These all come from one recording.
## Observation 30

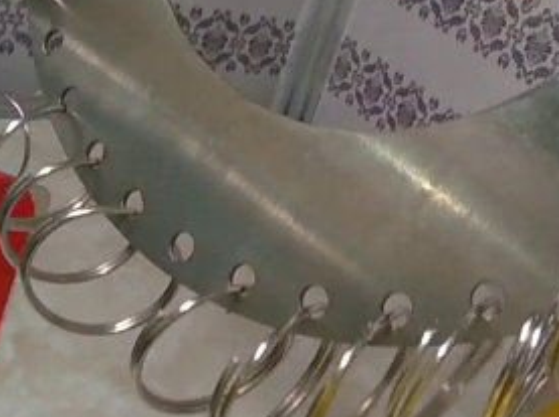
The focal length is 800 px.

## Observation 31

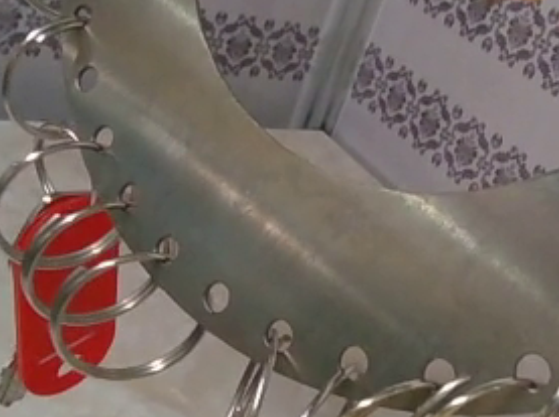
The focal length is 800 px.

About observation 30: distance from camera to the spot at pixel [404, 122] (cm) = 84.3
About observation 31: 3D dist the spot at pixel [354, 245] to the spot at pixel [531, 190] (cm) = 2.4
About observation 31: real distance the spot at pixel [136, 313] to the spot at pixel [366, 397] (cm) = 45.4
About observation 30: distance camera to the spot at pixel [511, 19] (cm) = 72.6
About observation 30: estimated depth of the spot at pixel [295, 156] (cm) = 10.6
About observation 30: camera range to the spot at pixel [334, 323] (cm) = 10.2
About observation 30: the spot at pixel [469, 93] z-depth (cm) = 77.2
